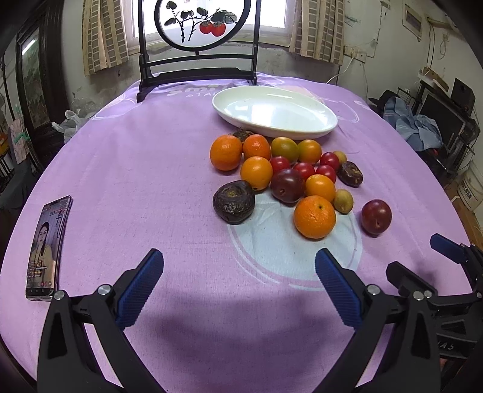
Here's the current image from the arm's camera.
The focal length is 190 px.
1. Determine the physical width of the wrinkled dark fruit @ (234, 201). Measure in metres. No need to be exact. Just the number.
0.04
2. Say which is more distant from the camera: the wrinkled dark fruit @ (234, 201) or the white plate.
white plate
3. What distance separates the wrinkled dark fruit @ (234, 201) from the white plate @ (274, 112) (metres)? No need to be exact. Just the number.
0.27
